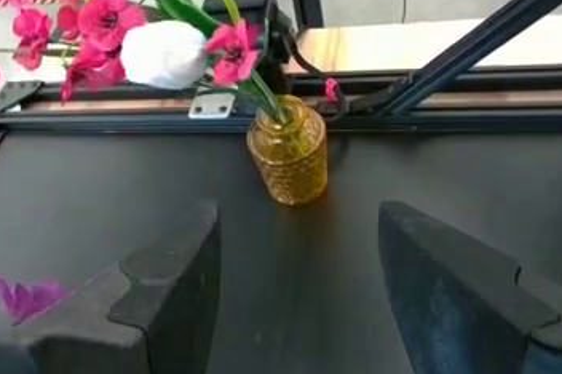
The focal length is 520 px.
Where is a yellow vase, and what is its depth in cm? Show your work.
Location: (288, 152)
Edge pixels: (257, 166), (326, 134)
Apparent size = √((326 − 257)² + (166 − 134)²) = 76 px
True size ≈ 6.9 cm
Distance from the camera = focal length × true size / apparent size = 520 × 6.9 / 76 = 47.2 cm
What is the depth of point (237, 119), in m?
0.589
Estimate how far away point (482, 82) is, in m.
0.552
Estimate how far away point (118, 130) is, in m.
0.646
